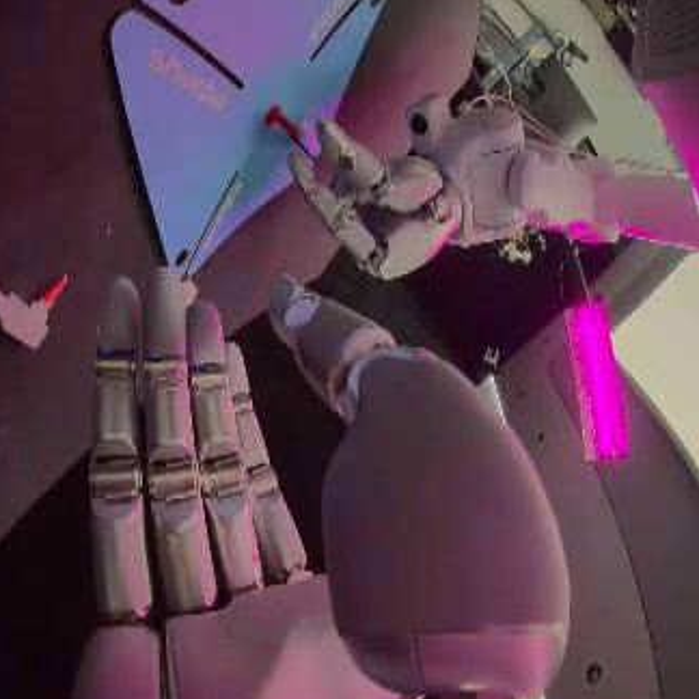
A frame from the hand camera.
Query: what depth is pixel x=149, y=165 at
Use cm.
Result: ~13.2 centimetres.
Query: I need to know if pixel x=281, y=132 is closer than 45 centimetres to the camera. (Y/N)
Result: Y.
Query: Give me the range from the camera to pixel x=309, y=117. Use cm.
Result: ~25.7 centimetres.
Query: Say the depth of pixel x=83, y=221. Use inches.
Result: ~4.4 inches.
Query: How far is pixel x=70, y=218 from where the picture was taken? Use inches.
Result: ~4.1 inches.
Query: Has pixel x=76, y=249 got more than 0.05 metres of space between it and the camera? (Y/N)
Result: Y.
